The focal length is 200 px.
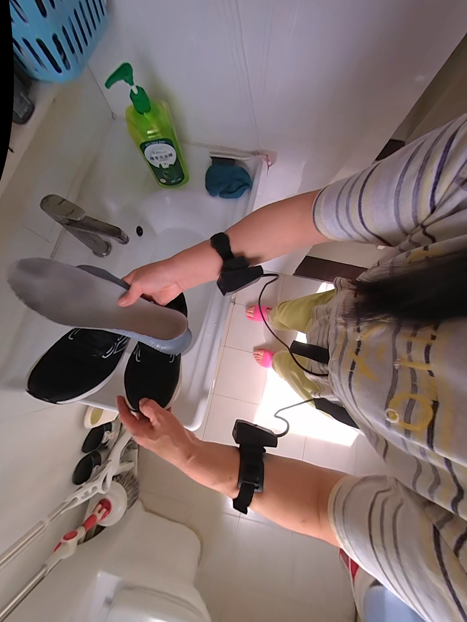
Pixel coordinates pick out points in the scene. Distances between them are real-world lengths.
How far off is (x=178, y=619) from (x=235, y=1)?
177.3 cm

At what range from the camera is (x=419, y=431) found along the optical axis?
0.17m

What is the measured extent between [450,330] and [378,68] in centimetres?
58.6

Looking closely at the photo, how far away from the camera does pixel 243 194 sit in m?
0.66

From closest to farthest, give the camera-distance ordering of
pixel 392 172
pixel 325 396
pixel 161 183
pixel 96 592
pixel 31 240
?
pixel 392 172
pixel 325 396
pixel 31 240
pixel 161 183
pixel 96 592

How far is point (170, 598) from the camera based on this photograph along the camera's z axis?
80.4 centimetres

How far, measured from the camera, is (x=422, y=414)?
174mm

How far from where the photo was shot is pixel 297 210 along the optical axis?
0.31 meters

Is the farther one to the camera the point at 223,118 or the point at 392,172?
the point at 223,118

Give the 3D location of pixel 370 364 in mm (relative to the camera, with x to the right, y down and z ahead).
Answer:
(157, 62, 236)

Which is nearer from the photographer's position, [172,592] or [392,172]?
[392,172]

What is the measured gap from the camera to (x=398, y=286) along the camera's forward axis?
0.21 m

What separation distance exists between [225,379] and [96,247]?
1024 mm

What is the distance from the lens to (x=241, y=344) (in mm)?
1410

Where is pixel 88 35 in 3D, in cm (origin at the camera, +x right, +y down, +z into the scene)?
(-26.2, -50.0, 37.1)

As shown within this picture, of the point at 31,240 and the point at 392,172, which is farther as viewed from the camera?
the point at 31,240

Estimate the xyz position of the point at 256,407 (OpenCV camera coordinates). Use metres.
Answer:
(0.144, 0.600, 1.278)

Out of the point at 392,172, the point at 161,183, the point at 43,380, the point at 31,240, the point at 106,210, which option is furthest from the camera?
the point at 161,183

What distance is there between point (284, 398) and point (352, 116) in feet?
4.41

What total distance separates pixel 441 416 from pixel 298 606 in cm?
190.2

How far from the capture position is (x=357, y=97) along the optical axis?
1.643 feet

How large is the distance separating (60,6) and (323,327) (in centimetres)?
70.5

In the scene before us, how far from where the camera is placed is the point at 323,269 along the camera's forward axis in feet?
4.81
